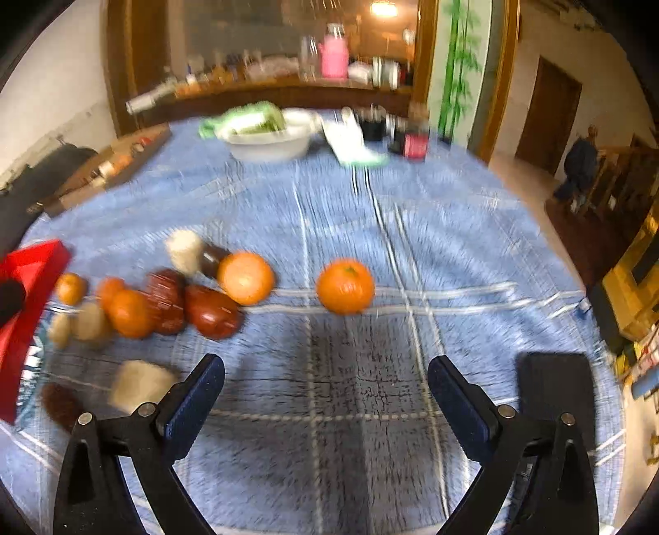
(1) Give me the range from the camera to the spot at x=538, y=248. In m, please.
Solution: 0.204 m
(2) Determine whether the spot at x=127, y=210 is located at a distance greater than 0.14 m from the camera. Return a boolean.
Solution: true
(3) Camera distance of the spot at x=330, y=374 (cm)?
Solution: 14.0 cm
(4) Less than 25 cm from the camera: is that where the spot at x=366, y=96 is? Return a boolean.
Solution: false
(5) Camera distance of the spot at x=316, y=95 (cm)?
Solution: 60.5 cm
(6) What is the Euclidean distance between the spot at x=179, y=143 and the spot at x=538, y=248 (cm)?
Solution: 65.4 cm
